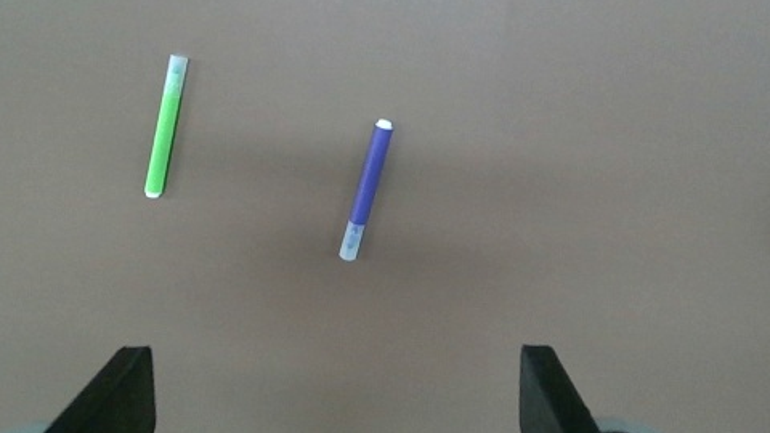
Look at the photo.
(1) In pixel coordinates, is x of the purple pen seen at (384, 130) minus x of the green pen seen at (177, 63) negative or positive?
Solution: positive
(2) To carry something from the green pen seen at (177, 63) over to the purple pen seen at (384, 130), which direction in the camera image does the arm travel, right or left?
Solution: right
